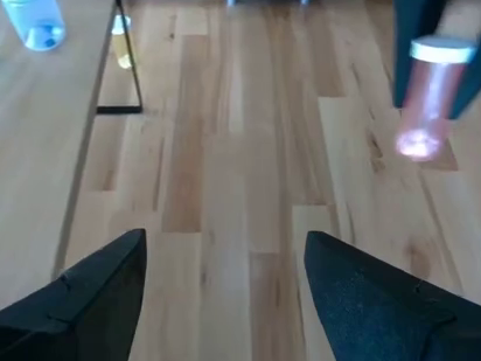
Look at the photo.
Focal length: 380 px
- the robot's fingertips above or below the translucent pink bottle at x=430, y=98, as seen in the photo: Below.
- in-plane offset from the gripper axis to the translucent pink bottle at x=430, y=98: 4 in right; 1 in up.
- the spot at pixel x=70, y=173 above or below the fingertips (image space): Above.
